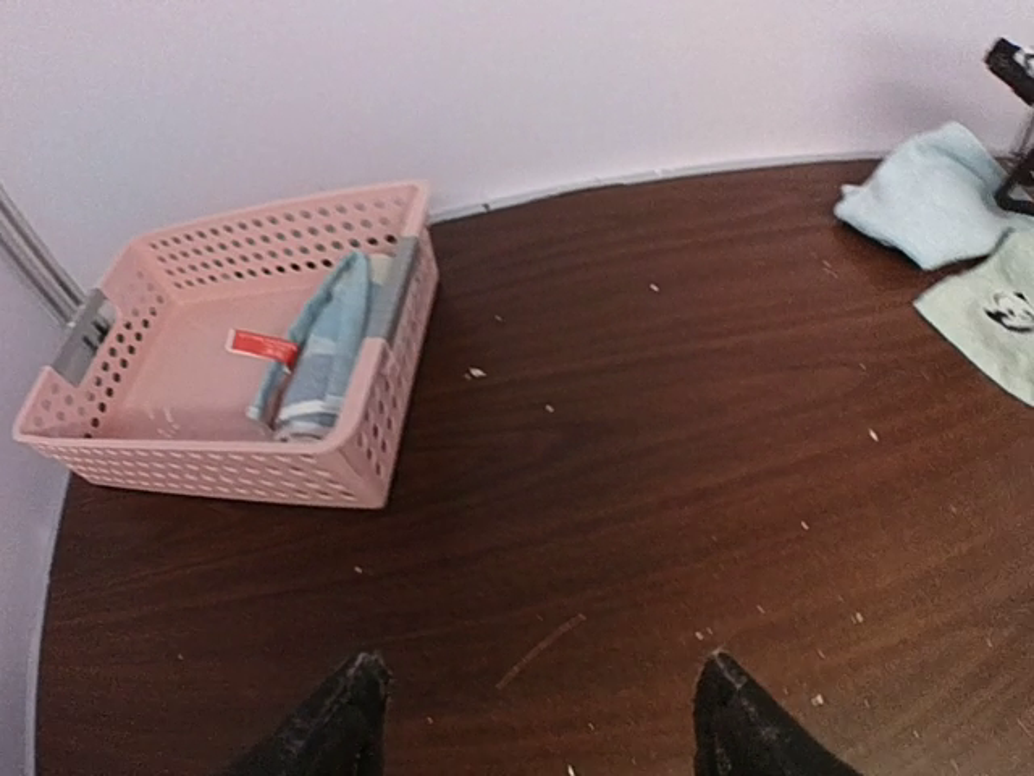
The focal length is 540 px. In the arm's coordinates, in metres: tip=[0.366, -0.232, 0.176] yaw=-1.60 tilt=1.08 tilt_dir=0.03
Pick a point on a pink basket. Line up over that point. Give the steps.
Pink basket: at (138, 404)
Where the gripper would land: (573, 731)
Error right in the image ≈ -0.343 m
Error up in the image ≈ 0.206 m
Image right, in the arm's axes = (cos(yaw), sin(yaw)) = (cos(-1.60), sin(-1.60)) = (-0.029, -1.000)
Image up, in the arm's axes = (-sin(yaw), cos(yaw)) = (1.000, -0.029)
Move = error right × image right + error up × image up = -0.343 × (-0.029, -1.000) + 0.206 × (1.000, -0.029) = (0.216, 0.337) m
Target = tip + move = (0.366, -0.232) + (0.216, 0.337) = (0.582, 0.105) m
Distance to move = √(0.216² + 0.337²) = 0.400 m
Lined up before moving (within 0.02 m)? 0.400 ≥ 0.02, so no
